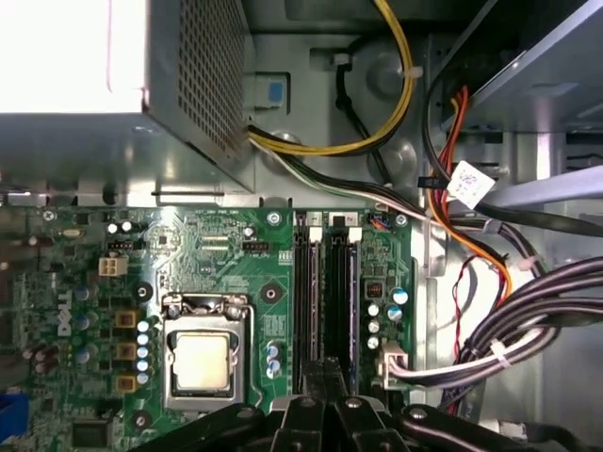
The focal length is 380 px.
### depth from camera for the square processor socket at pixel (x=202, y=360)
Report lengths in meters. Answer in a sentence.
The camera sees the square processor socket at pixel (x=202, y=360) at a depth of 0.208 meters.

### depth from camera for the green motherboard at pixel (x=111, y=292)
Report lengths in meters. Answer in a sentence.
The camera sees the green motherboard at pixel (x=111, y=292) at a depth of 0.215 meters.

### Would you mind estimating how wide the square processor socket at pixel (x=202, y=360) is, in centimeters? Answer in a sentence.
To grasp the square processor socket at pixel (x=202, y=360), the gripper must open about 3.1 centimeters.

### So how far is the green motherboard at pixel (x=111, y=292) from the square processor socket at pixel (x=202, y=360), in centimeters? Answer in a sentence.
The Euclidean distance from the green motherboard at pixel (x=111, y=292) to the square processor socket at pixel (x=202, y=360) measures 6.6 centimeters.

